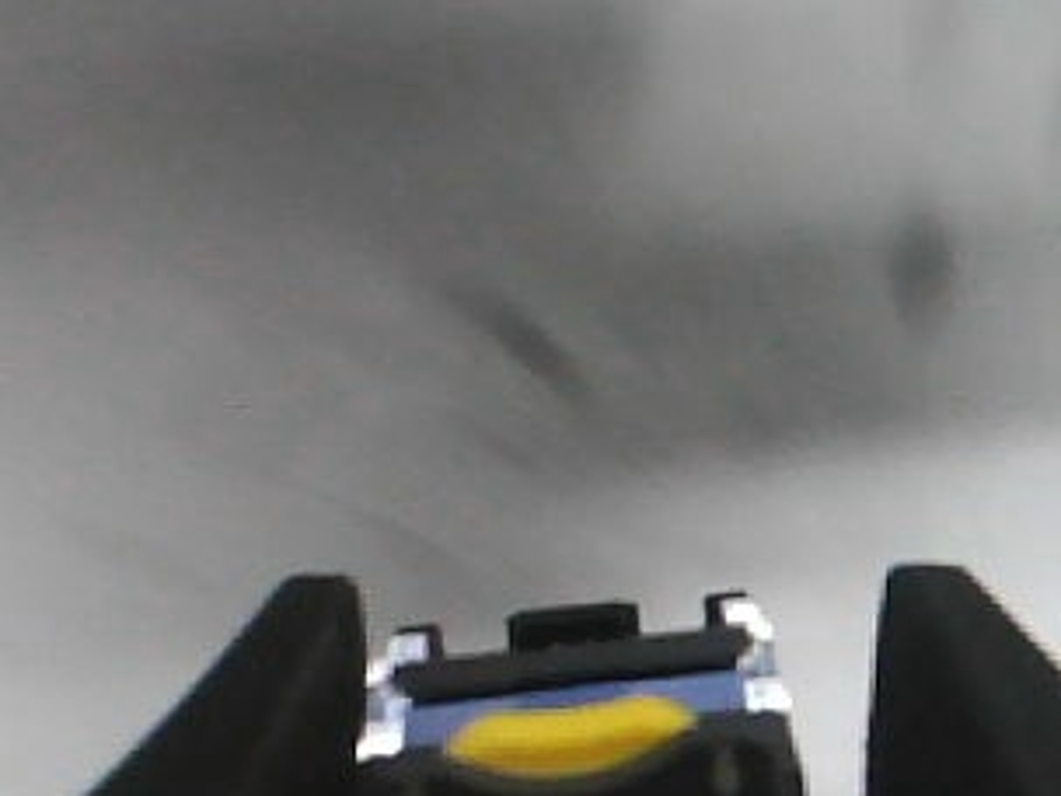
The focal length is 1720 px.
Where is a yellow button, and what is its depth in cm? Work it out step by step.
Location: (588, 738)
Edge pixels: (448, 754), (688, 727)
Size in pixels = √((688 − 448)² + (754 − 727)²) = 242 px
Actual size ≈ 1.4 cm
Distance from the camera = focal length × actual size ÷ size in pixels = 1720 × 1.4 ÷ 242 = 10.0 cm
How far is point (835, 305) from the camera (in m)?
0.203
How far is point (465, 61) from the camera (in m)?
0.202
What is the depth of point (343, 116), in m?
0.202
